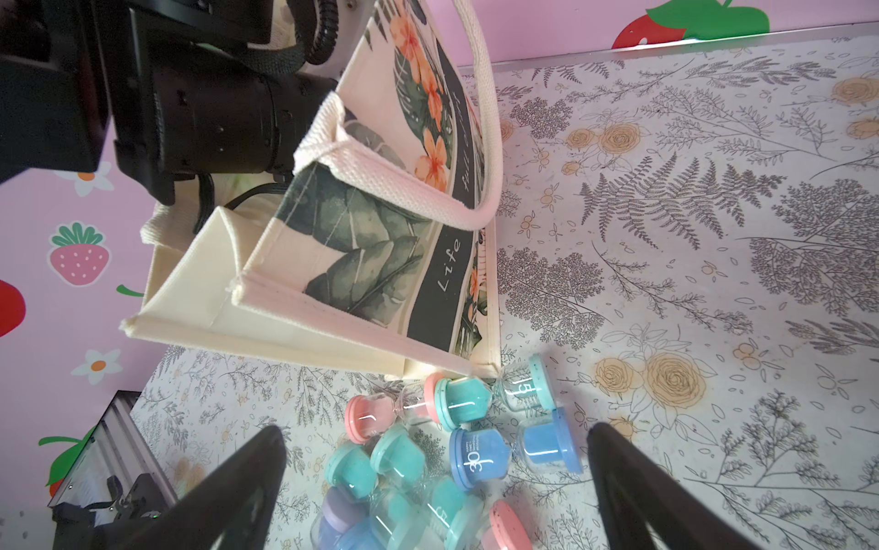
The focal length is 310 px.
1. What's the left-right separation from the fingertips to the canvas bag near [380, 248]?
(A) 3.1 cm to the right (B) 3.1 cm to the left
B
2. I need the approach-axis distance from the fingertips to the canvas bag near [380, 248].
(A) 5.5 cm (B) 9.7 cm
B
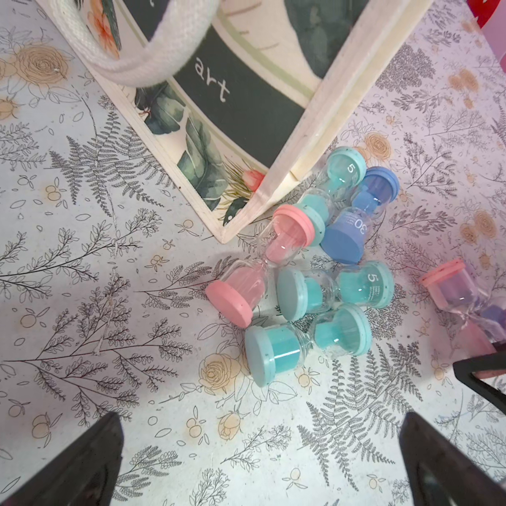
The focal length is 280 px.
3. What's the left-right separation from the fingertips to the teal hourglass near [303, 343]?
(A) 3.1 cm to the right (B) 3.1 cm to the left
A
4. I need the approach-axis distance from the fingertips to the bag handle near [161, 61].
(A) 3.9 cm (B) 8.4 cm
B
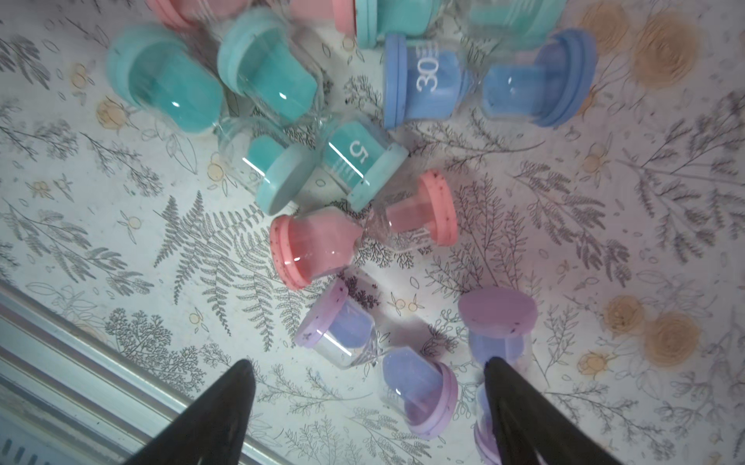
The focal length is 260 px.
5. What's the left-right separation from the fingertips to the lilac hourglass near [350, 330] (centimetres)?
1.1 cm to the left
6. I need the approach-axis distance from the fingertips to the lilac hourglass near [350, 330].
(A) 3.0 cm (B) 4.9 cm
B
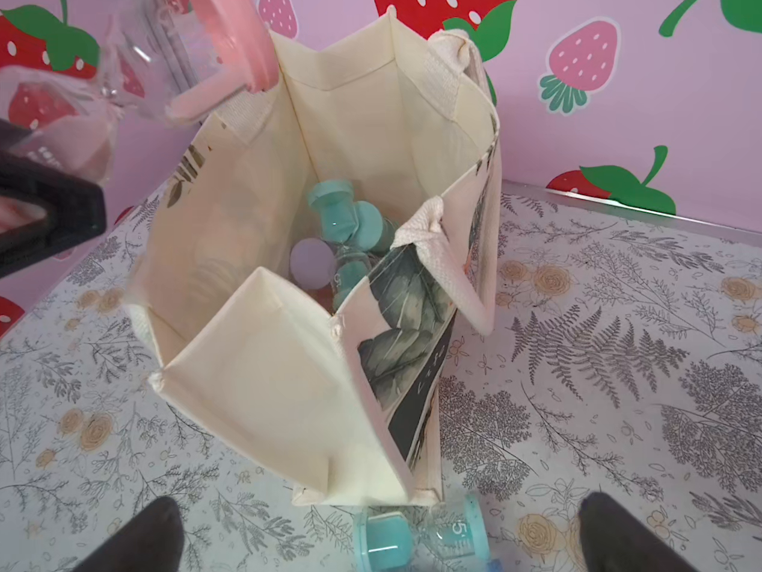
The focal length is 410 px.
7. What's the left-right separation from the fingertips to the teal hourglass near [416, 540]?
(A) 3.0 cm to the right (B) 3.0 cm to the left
A
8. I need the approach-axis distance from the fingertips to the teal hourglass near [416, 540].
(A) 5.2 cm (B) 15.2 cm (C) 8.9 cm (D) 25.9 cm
B
